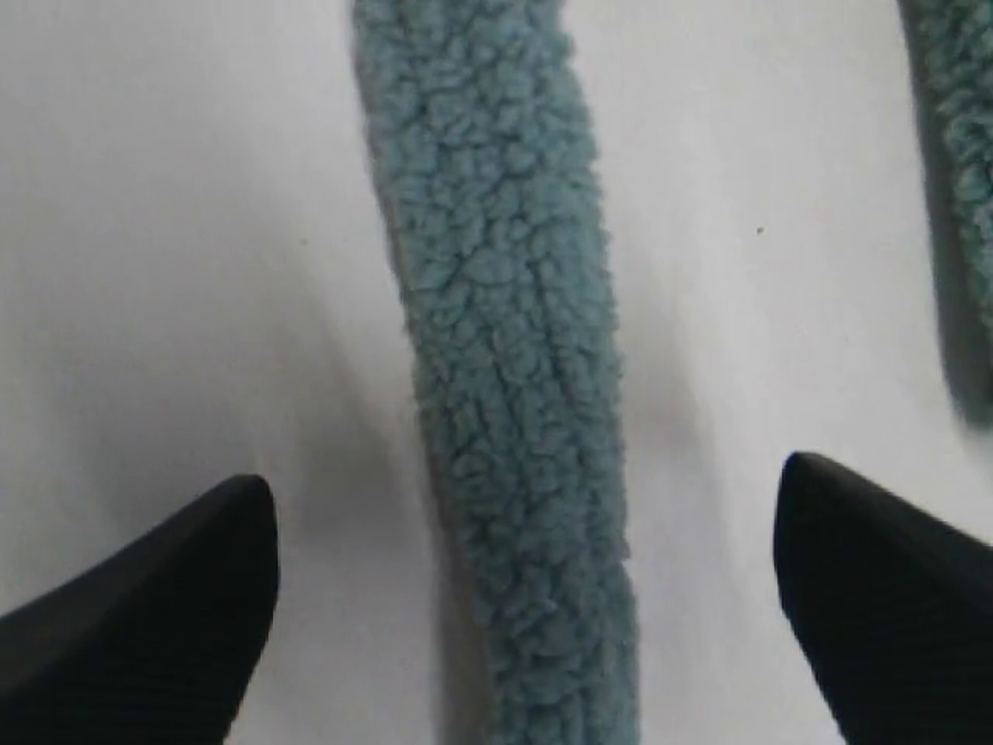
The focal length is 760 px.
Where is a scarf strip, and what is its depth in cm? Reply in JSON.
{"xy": [511, 373], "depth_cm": 12.0}
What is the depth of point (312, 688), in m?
0.136
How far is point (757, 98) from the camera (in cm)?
14.0
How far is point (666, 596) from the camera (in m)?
0.152
